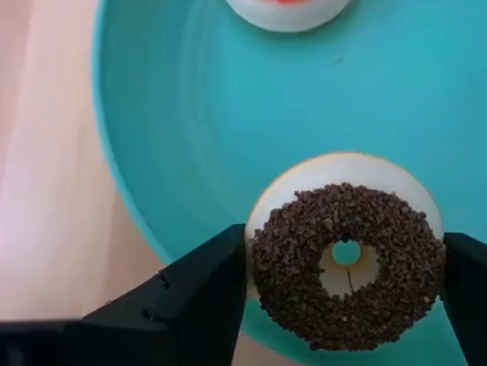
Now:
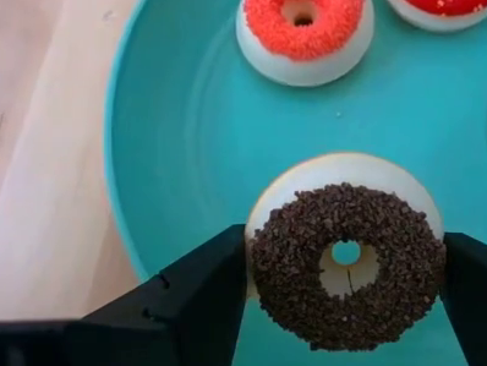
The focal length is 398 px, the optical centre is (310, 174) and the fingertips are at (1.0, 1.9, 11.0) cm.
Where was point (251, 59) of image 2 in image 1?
[236, 7]
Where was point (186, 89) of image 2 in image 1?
[175, 49]
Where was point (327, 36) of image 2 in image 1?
out of view
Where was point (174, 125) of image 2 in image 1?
[167, 89]
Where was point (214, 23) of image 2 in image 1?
out of view
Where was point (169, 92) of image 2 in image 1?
[157, 53]
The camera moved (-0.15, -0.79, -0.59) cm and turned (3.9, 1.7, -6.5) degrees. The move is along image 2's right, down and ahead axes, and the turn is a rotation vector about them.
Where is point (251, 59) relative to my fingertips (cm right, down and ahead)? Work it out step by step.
In image 1: (236, 7)
Lens distortion: small
With the camera's turn undone = (236, 7) rotated by (-3.9, -1.7, 6.5) degrees = (243, 29)
Disparity in y = 29 - 59 = -30 px
Pixels from centre = 29 - 174 = -145 px
Depth = (focal length * move down - pixels from centre * move ahead) / disparity = (398 * (-0.79) - (-145) * (-0.59)) / (-30) = (-314.42 - 85.55) / (-30) = -399.97 / (-30) = 13.3 cm
Right of the camera = (x - centre x) * depth / focal length = (251 - 310) * 13.3 / 398 = -2.0 cm
Down from the camera = (y - centre y) * depth / focal length = (59 - 174) * 13.3 / 398 = -3.8 cm
From the fingertips = (right, down, depth) - fingertips = (-2.0, -3.8, 13.3) - (1.0, 1.9, 11.0) = (-3.0, -5.7, 2.3) cm
Would the fingertips close on that exact spot? no
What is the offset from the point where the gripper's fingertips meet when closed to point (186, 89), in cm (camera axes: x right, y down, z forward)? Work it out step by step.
In image 1: (175, 49)
Lens distortion: small
With the camera's turn undone = (175, 49) rotated by (-3.9, -1.7, 6.5) degrees = (178, 62)
Disparity in y = 62 - 89 = -27 px
Pixels from centre = 62 - 174 = -112 px
Depth = (focal length * move down - pixels from centre * move ahead) / disparity = (398 * (-0.79) - (-112) * (-0.59)) / (-27) = (-314.42 - 66.08) / (-27) = -380.5 / (-27) = 14.1 cm
Right of the camera = (x - centre x) * depth / focal length = (186 - 310) * 14.1 / 398 = -4.4 cm
Down from the camera = (y - centre y) * depth / focal length = (89 - 174) * 14.1 / 398 = -3.0 cm
From the fingertips = (right, down, depth) - fingertips = (-4.4, -3.0, 14.1) - (1.0, 1.9, 11.0) = (-5.4, -4.9, 3.1) cm
Would the fingertips close on that exact spot? no
